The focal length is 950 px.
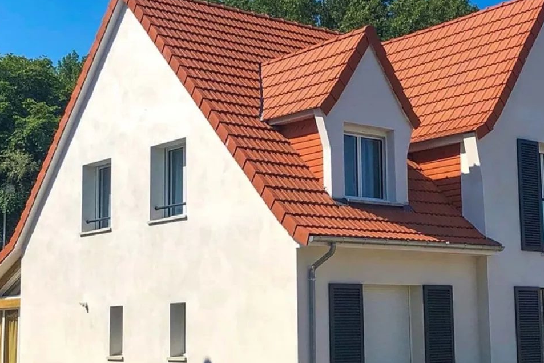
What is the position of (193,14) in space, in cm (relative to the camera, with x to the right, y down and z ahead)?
(-169, -360, 2075)

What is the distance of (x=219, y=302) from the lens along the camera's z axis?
17.4m

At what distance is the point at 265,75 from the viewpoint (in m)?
19.6

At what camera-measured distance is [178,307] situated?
18.6m

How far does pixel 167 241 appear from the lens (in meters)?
18.8

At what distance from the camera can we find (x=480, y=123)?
1836 cm

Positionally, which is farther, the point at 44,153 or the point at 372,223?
the point at 44,153

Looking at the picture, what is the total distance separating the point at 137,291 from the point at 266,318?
13.8 ft

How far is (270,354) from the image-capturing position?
16116 mm

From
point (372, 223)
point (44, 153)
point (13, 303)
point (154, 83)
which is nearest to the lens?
point (372, 223)

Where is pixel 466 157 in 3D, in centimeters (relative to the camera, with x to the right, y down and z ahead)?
(388, -48, 1884)

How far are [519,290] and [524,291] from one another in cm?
17

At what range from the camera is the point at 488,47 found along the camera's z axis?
20656 millimetres

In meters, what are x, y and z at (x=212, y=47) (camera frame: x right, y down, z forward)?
(-1.24, -2.78, 19.89)

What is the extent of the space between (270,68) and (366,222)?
15.3 ft

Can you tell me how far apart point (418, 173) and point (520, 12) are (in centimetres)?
452

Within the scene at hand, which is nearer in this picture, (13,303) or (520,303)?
(520,303)

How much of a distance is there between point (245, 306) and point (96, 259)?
539cm

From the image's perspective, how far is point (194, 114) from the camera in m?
18.3

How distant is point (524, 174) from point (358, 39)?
4733 millimetres

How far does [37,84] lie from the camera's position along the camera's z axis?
50.8 m

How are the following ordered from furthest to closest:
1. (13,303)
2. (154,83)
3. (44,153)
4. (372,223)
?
(44,153)
(13,303)
(154,83)
(372,223)
